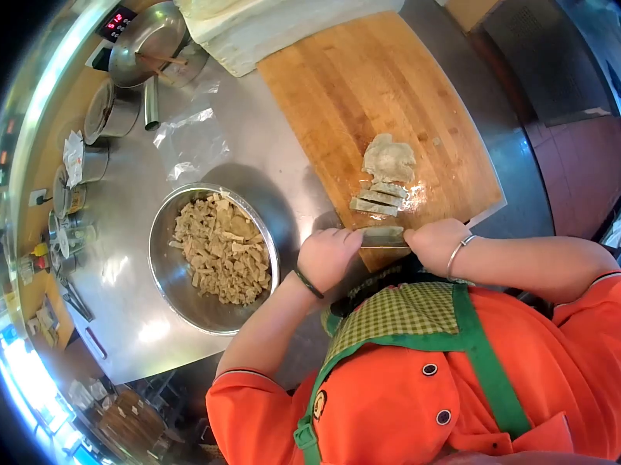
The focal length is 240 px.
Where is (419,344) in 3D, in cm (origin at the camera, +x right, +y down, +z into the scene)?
(9.0, 9.5, 16.9)

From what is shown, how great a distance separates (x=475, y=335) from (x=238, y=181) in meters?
0.462

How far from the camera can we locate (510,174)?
1.117 meters

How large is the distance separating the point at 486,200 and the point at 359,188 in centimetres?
26.0

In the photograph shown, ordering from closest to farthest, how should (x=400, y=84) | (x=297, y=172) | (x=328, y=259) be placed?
(x=328, y=259) < (x=400, y=84) < (x=297, y=172)

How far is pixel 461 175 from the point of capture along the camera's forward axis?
0.374 metres

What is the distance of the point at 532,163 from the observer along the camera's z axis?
0.993 meters

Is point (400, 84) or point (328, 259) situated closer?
point (328, 259)

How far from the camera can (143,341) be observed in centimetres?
166.0

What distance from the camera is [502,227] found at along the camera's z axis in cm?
125.6

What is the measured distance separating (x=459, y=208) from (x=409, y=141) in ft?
0.522

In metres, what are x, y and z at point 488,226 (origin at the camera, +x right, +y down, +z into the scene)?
(1.238, -0.050, 1.323)

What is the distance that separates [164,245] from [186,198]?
110 mm

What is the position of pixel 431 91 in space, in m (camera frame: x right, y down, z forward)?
(0.222, -0.276, 0.353)

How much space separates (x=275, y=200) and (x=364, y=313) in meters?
0.311

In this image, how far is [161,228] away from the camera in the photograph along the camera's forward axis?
423 mm

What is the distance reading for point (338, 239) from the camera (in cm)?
33.0

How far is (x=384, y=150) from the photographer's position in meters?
0.372

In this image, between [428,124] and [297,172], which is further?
[297,172]

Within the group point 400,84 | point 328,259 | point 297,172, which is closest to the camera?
point 328,259

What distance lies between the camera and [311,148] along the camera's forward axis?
1.310 ft

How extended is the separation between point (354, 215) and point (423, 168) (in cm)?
15.5
